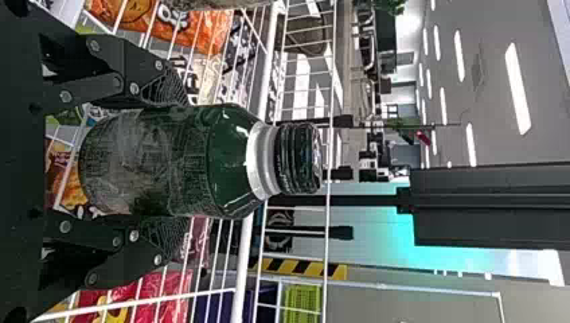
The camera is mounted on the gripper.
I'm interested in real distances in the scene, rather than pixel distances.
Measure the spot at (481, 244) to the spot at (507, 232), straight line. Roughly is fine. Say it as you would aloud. Ten centimetres
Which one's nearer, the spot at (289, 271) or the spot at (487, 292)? The spot at (487, 292)
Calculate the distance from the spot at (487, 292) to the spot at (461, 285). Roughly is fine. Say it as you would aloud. Thirteen centimetres
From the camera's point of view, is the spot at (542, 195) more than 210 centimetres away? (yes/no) No
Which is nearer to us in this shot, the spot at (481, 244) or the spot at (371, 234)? The spot at (481, 244)
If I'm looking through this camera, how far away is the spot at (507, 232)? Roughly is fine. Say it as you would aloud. One hundred eight centimetres
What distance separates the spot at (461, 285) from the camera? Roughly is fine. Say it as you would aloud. One hundred fifty-six centimetres
